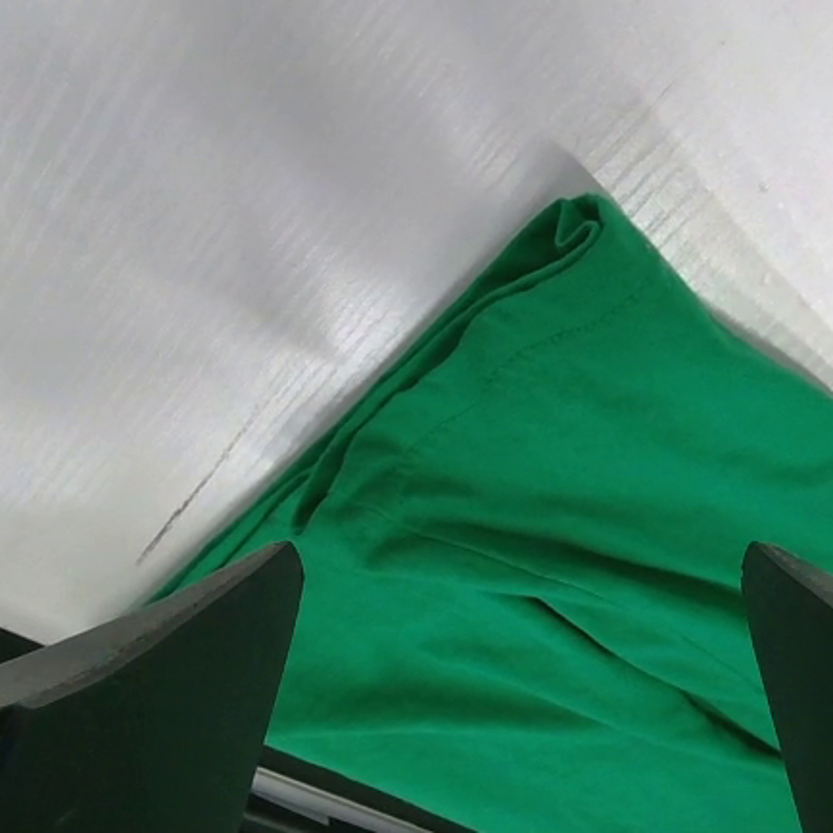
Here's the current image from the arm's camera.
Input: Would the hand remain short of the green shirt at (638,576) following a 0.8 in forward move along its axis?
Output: yes
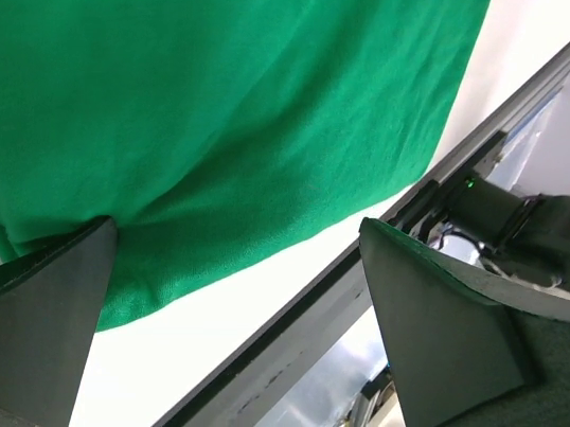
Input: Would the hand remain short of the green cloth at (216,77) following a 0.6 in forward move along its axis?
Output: yes
